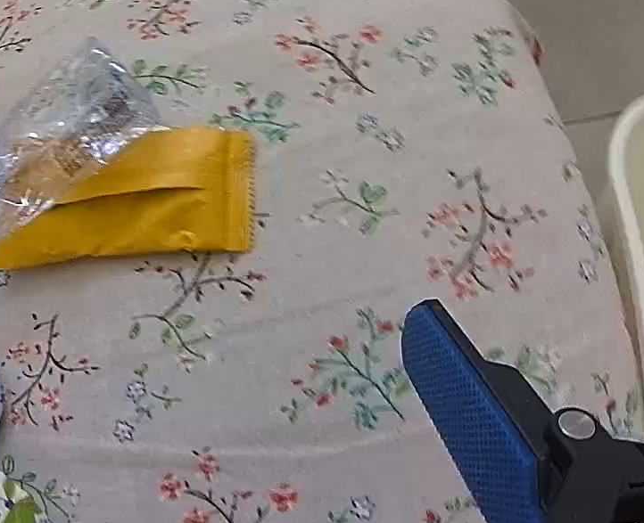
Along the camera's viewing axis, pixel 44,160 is 21.9 cm out.
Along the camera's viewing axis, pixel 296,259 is 22.7 cm out.
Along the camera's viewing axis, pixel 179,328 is 22.3 cm out.
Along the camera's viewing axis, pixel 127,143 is 23.2 cm out.
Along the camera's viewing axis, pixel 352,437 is 20.2 cm out.
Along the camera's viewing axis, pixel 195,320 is 22.4 cm out.
